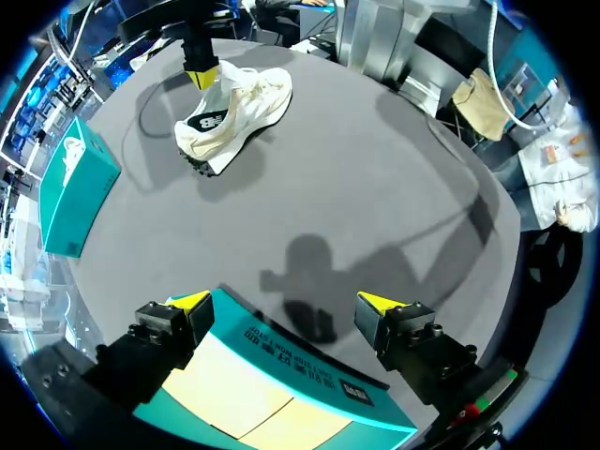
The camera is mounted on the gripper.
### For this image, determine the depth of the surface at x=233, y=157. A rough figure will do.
35 centimeters.

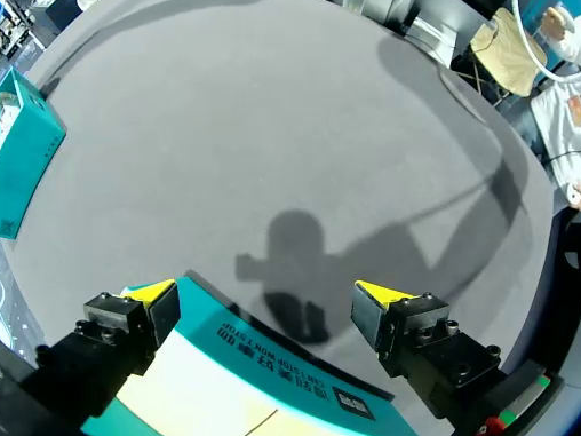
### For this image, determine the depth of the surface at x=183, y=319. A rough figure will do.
19 centimeters.

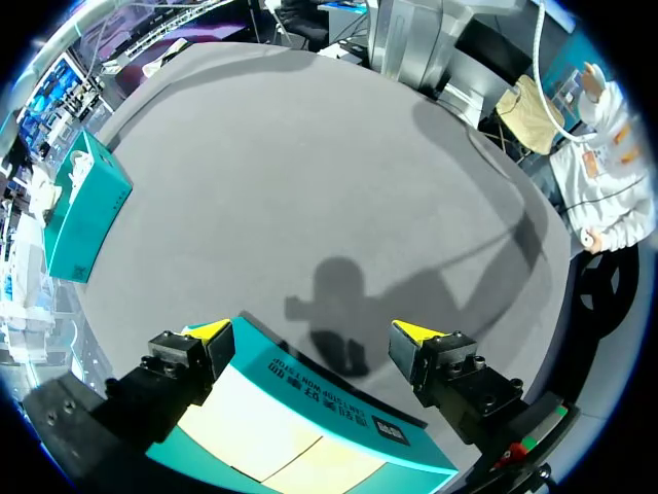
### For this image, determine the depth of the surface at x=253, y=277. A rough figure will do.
31 centimeters.

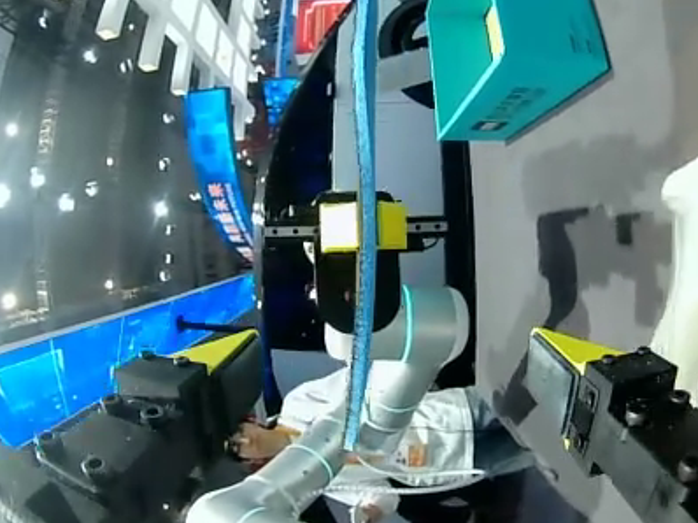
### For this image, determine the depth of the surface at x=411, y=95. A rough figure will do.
255 centimeters.

